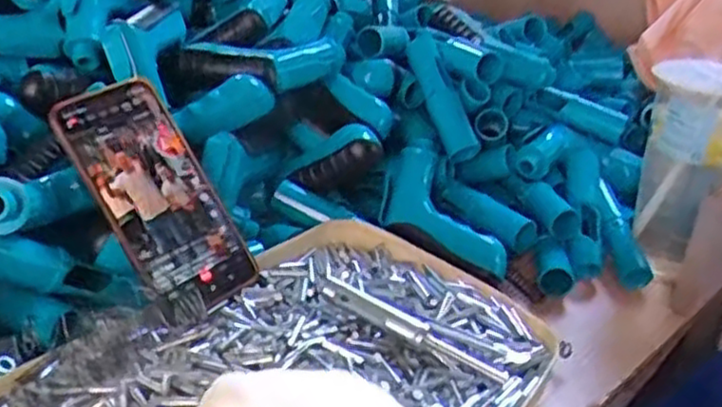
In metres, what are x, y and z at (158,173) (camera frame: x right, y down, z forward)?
(-0.141, -0.021, 0.512)

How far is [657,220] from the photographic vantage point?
66.4 centimetres

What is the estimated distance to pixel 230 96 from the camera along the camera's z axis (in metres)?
0.577

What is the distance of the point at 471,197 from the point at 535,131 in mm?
128

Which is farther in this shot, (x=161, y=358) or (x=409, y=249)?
(x=409, y=249)

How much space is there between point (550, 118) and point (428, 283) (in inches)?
11.38

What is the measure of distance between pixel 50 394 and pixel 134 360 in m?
0.048

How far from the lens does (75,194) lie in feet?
1.629

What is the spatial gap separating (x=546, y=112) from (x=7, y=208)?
51.8 cm

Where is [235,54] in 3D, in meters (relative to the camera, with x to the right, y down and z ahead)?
(-0.106, -0.125, 0.618)

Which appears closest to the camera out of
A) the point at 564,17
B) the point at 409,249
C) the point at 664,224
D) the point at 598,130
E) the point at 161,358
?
the point at 161,358

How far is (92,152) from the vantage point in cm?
49.1

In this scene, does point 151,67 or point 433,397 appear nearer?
point 433,397

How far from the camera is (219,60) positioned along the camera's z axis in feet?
2.037

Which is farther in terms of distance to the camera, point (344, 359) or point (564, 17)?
point (564, 17)

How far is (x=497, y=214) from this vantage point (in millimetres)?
641

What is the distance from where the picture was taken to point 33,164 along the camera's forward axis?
21.17 inches

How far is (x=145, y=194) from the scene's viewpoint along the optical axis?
0.502m

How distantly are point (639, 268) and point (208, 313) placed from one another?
374 millimetres

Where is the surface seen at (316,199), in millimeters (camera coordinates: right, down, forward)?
(-37, -4, 613)

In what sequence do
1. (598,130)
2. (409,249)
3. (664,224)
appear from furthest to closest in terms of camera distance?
1. (598,130)
2. (664,224)
3. (409,249)

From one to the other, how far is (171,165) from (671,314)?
43.0cm

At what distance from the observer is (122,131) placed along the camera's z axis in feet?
1.660
